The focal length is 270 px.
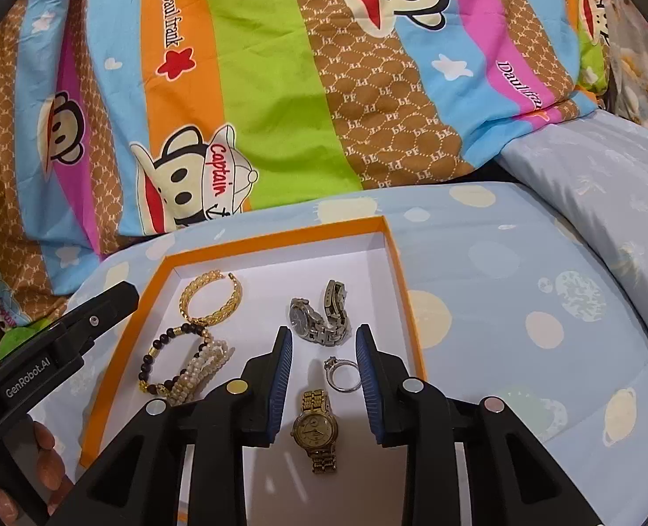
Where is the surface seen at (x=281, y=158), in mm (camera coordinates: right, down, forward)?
(-58, -142, 352)

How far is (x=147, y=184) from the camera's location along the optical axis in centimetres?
36.6

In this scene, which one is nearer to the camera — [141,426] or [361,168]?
[141,426]

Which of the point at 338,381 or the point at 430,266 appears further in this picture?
the point at 430,266

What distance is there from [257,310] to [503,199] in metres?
0.266

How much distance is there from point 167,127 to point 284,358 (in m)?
0.412

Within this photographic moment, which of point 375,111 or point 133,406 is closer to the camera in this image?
point 133,406

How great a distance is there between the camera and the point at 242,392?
71 mm

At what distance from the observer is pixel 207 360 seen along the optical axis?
0.166 meters

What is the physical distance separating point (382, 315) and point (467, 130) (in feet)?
0.837

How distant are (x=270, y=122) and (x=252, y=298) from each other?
0.850 ft

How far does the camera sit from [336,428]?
0.114 meters

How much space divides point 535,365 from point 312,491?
0.143 meters

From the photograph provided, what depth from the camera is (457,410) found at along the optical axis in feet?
0.223

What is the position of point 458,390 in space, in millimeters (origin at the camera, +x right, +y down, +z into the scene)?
(73, 69, 125)

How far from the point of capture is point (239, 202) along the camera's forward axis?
362 mm

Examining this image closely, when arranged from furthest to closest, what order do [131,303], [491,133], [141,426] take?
[491,133]
[131,303]
[141,426]

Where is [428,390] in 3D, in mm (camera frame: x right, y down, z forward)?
(33, 40, 75)

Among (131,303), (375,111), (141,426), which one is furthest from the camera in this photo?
(375,111)

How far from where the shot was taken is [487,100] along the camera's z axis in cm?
29.0

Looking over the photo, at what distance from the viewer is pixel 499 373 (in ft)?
0.403

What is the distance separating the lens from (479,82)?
0.305 m

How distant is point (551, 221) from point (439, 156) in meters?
0.148
